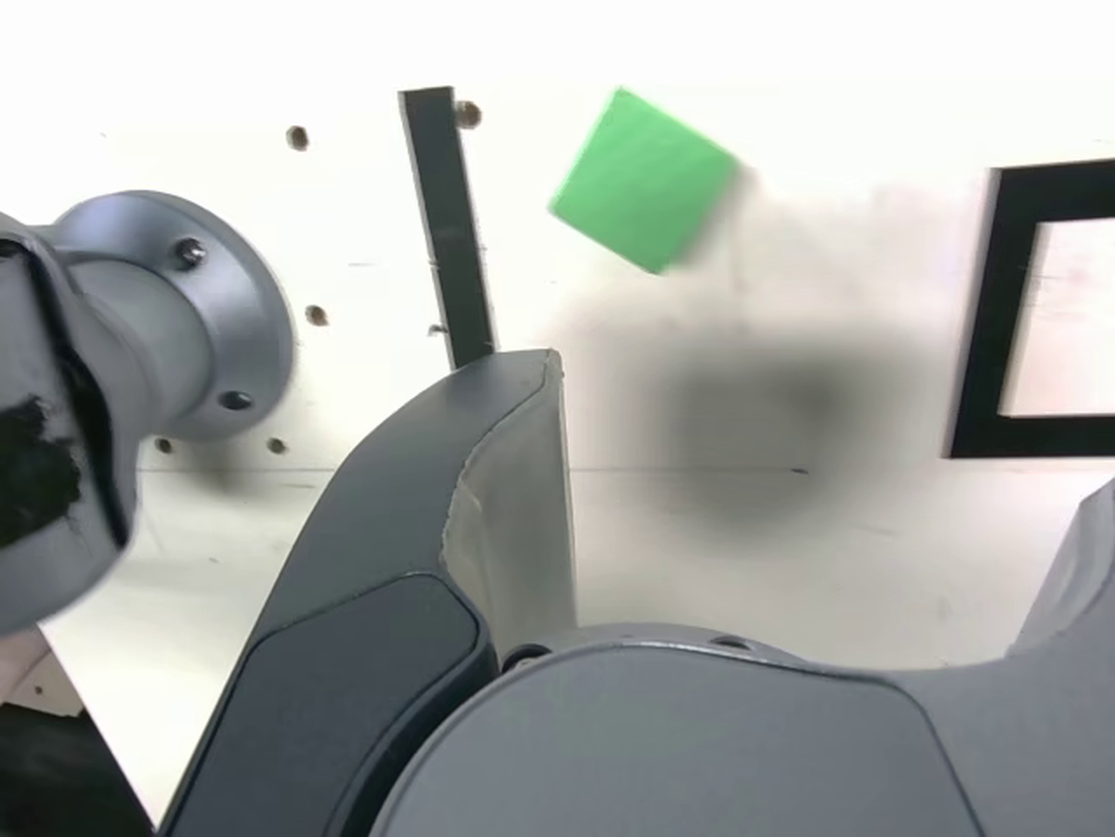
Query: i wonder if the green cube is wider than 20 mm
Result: yes
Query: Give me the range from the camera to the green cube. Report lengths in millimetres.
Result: Depth: 193 mm.
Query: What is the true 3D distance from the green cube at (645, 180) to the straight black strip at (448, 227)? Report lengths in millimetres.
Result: I'd say 86 mm.
